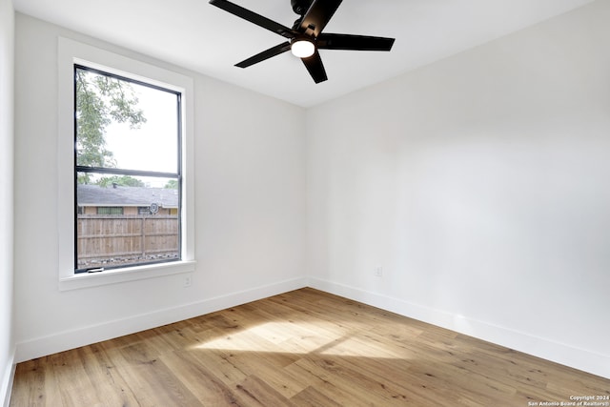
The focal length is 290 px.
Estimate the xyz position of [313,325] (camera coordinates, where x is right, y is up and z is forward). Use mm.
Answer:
(83, -1256, 3006)

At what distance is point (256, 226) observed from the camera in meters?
3.84

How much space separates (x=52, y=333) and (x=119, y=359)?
0.61 meters

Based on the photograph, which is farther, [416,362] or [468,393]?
[416,362]

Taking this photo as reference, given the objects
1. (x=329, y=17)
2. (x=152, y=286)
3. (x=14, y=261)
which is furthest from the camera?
(x=152, y=286)

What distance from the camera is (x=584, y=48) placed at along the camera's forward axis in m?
2.20

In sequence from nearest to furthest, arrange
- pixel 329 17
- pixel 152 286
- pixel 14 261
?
1. pixel 329 17
2. pixel 14 261
3. pixel 152 286

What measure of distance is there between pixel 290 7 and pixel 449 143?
1.93 metres

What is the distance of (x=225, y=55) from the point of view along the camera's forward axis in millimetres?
2902

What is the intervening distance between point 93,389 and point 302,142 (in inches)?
140

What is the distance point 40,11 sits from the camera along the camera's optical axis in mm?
2252

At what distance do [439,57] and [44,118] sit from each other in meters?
3.59

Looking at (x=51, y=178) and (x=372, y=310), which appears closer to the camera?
(x=51, y=178)

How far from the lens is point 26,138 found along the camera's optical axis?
228 centimetres

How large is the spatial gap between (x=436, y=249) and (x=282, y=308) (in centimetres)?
186

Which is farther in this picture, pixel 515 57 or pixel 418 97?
pixel 418 97

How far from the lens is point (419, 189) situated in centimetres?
315

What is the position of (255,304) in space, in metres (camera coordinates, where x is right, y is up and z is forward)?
(-0.61, -1.26, 3.63)

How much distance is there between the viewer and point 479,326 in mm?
2693

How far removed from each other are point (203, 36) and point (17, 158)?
176cm

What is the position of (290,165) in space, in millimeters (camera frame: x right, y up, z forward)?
(-215, 555, 4250)

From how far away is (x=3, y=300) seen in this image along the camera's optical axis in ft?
5.88

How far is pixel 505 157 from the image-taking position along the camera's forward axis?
2.56 meters
